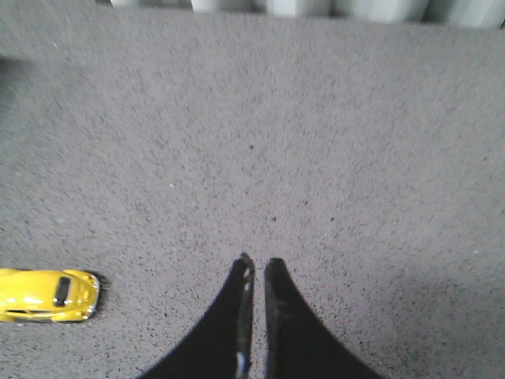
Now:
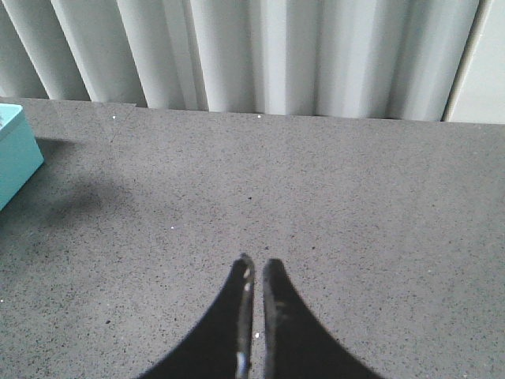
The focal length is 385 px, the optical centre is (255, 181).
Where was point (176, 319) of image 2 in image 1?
[167, 315]
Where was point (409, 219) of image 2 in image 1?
[454, 178]
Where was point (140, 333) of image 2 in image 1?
[125, 333]
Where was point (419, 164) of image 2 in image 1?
[471, 96]
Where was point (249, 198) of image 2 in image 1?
[251, 147]
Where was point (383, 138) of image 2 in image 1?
[425, 55]
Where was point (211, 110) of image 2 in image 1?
[195, 7]
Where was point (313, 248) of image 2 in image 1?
[332, 219]
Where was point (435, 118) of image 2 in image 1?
[496, 22]
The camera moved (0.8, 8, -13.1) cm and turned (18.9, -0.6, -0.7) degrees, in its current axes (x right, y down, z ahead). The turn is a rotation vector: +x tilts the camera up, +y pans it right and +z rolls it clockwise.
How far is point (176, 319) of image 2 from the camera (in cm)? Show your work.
Match in image 1: (167, 315)
Lens distortion: small
Without the rotation = (167, 315) rotated by (-18.9, 0.6, 0.7) degrees = (151, 481)
Parallax in y = 481 - 319 = 162 px
Pixels from centre = 481 - 181 = 300 px
Depth = (focal length * move down - pixels from centre * move ahead) / parallax = (385 * 8 - 300 * (-13.1)) / 162 = (3080 - (-3930)) / 162 = 7010 / 162 = 43.3 cm
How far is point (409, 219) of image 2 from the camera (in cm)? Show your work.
Match in image 1: (454, 178)
Lens distortion: small
Without the rotation = (454, 178) rotated by (-18.9, 0.6, 0.7) degrees = (470, 313)
Parallax in y = 313 - 219 = 94 px
Pixels from centre = 313 - 181 = 132 px
Depth = (focal length * move down - pixels from centre * move ahead) / parallax = (385 * 8 - 132 * (-13.1)) / 94 = (3080 - (-1729.2)) / 94 = 4809.2 / 94 = 51.2 cm
